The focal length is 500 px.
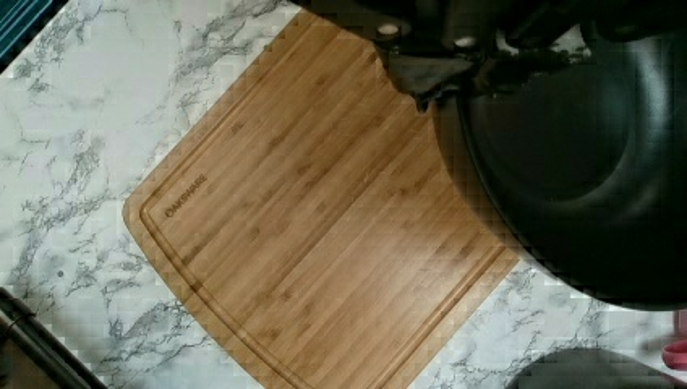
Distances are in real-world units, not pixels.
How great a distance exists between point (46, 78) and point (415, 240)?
0.410 m

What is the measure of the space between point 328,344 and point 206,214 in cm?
15.8

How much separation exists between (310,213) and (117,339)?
21.7cm

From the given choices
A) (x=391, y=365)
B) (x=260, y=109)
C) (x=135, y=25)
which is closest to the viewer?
(x=391, y=365)

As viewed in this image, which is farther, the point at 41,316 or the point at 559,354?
the point at 41,316

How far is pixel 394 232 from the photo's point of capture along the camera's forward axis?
434 millimetres

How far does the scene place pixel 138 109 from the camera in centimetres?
49.6

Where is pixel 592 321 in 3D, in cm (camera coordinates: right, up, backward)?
(20.4, -11.2, -42.4)

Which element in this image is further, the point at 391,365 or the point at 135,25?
the point at 135,25

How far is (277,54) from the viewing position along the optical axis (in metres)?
0.472

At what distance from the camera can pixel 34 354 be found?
398mm

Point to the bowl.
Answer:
(582, 153)

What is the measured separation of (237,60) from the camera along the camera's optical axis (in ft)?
1.603

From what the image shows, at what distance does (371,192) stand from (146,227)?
0.680 ft

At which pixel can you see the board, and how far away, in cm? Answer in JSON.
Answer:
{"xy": [308, 226], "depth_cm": 44.2}

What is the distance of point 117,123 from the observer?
0.497 meters

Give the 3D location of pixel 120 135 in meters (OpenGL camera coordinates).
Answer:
(-0.227, 0.053, -0.494)

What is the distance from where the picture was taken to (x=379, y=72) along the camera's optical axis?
1.494 ft

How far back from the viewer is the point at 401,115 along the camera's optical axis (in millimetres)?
447
